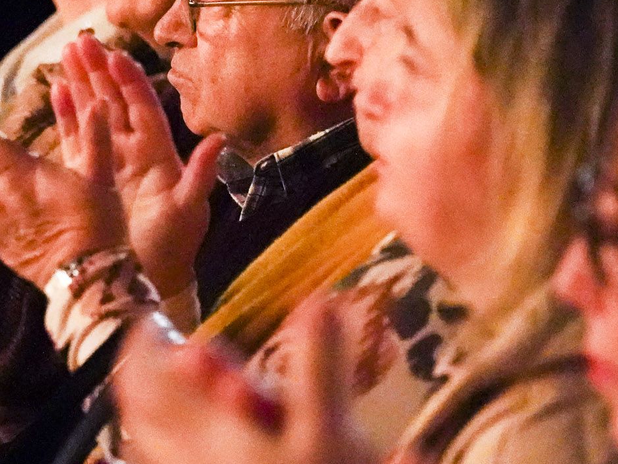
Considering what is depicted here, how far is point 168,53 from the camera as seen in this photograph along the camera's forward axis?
4.95 meters

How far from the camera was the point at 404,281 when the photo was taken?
10.4 ft

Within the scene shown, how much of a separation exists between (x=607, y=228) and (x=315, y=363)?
32 centimetres

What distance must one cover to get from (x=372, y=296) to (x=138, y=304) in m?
0.51

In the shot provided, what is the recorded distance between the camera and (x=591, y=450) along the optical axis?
2.69 m

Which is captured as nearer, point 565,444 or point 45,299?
point 565,444

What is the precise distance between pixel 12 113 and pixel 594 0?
2.55 metres

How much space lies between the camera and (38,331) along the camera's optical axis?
4.24m

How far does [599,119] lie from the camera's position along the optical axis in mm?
2733

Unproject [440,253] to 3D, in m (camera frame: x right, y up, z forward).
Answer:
(0.08, -0.01, 2.91)

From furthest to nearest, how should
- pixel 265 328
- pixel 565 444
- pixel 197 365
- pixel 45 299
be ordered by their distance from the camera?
1. pixel 45 299
2. pixel 265 328
3. pixel 565 444
4. pixel 197 365

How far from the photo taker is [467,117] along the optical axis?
285cm

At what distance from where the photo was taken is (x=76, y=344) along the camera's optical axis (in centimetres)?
372

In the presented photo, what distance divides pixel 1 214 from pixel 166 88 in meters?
1.04

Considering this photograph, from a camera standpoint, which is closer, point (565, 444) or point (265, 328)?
point (565, 444)

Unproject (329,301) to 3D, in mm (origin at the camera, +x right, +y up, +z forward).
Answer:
(14, -48, 3196)

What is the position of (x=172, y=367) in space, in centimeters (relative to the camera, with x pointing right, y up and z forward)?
(-6, -6, 213)

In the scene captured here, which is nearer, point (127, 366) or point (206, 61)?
point (127, 366)

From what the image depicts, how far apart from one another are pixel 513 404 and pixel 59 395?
1186mm

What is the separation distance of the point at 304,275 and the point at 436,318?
0.50m

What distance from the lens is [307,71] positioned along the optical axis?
4250 mm

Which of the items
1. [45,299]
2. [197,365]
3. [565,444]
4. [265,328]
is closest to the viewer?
[197,365]

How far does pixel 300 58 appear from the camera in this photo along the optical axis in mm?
4242
